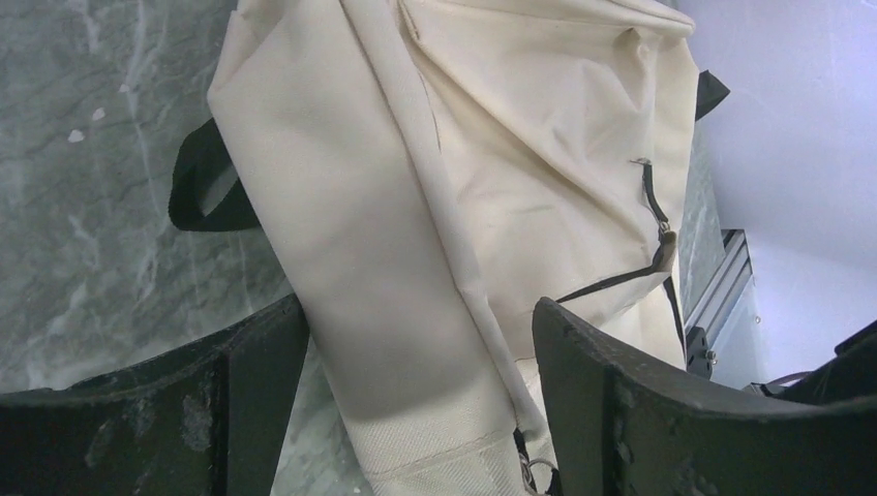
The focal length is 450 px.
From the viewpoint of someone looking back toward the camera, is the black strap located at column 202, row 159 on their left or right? right
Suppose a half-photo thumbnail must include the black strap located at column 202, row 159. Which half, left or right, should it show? left
